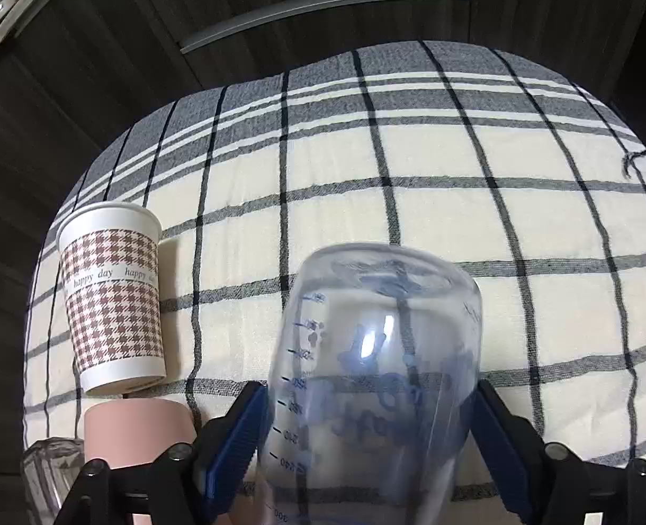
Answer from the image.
What distance is the point at (274, 206) from the camera at?
About 193mm
Which one's nearer, the point at (547, 337) or the point at (445, 78)?
The point at (547, 337)
depth of the point at (621, 317)
About 115mm
Let me know the depth of the point at (538, 182).
About 158mm
How far apart, point to point, are the point at (538, 182) and the point at (419, 240)?
About 85mm
Quick one: depth of the point at (592, 157)?
About 155mm
